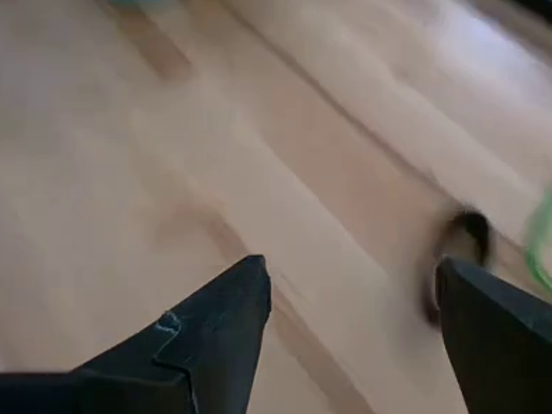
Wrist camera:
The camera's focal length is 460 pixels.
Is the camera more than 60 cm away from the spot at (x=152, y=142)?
nope

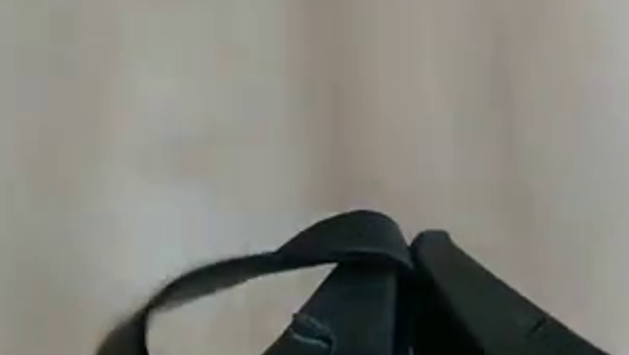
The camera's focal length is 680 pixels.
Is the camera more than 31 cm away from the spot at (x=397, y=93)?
nope

